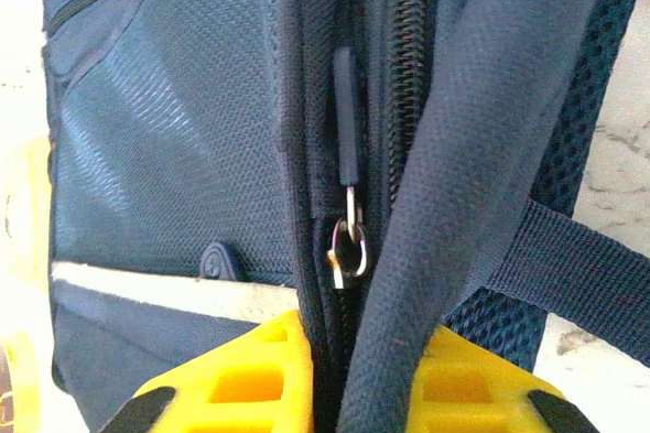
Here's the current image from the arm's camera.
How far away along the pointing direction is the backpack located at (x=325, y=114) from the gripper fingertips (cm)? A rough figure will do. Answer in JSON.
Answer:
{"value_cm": 3}
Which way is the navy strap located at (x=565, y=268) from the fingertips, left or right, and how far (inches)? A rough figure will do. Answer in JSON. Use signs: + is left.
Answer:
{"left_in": -2}
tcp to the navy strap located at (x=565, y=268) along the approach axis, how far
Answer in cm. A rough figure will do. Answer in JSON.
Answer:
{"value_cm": 2}
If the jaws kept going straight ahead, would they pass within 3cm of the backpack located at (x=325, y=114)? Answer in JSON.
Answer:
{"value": false}
